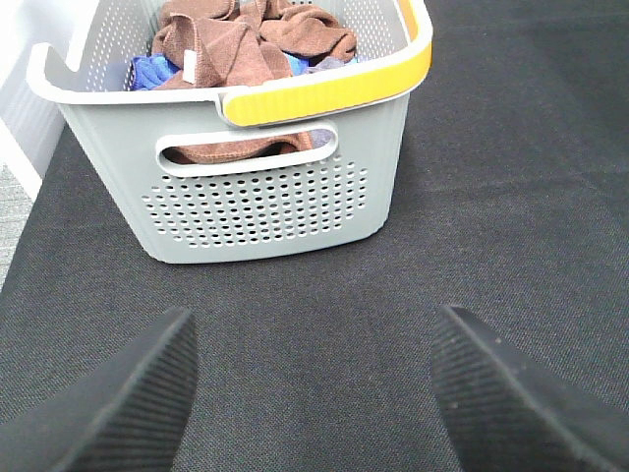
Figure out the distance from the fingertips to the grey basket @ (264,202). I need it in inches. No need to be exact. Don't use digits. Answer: Ten inches.
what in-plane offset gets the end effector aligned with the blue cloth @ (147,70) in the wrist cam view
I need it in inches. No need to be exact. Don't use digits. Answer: Left: six inches and up: one inch.
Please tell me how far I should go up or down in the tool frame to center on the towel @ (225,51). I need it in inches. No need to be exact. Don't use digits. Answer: Up: two inches.
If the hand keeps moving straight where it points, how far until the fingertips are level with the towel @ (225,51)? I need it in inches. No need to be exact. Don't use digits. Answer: Sixteen inches.
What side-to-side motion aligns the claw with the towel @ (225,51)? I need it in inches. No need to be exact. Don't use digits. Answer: Left: three inches.
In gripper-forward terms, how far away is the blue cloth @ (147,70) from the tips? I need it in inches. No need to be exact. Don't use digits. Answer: Sixteen inches.
